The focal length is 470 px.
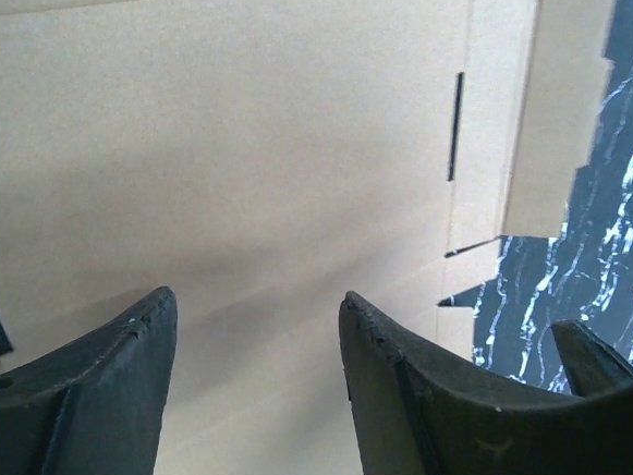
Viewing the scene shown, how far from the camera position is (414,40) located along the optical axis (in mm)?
187

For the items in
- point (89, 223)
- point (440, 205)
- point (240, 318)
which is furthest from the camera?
point (440, 205)

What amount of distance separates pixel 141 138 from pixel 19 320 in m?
0.065

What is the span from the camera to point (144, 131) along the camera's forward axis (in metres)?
0.135

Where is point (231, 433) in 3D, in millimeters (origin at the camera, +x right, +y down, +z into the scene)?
(-37, 86, 202)

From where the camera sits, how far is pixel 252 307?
0.184 metres

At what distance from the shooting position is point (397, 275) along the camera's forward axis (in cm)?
23.3

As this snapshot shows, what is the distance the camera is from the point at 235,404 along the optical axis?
19.8 centimetres

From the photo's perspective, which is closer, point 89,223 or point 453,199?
point 89,223

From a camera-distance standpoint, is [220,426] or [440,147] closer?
[220,426]

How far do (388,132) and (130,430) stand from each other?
0.147 metres

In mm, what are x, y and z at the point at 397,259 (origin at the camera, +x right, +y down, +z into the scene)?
(37, 11, 228)

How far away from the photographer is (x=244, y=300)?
18.0cm

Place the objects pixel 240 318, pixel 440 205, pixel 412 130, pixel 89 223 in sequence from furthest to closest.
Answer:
pixel 440 205 > pixel 412 130 > pixel 240 318 > pixel 89 223

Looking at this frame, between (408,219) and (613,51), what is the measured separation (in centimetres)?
16.7

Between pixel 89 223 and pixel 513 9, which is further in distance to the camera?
pixel 513 9

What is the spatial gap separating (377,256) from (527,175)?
10.9 centimetres

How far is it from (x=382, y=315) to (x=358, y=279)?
95 mm

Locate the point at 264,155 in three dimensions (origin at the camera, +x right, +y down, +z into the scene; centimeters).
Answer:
(-1.8, -2.8, 16.3)

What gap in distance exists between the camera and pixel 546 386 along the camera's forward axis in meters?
0.417

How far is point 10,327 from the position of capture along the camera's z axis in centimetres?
12.9

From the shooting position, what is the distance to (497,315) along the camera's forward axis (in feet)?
1.030

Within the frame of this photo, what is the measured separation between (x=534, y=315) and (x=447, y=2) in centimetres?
23.9
